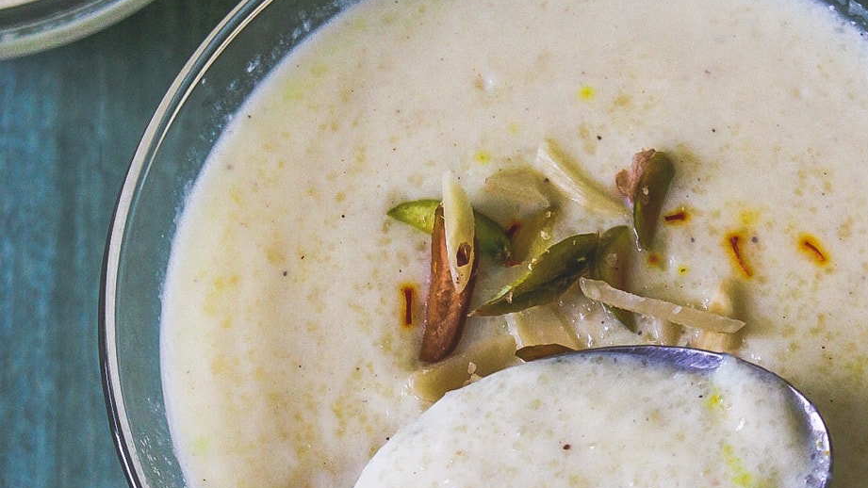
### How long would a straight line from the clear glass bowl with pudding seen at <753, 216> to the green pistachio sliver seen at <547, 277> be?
2.3 cm

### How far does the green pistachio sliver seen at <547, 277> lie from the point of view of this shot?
23.3 cm

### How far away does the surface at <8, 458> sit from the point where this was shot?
26.4 cm

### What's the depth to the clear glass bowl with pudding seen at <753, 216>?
23.8 cm

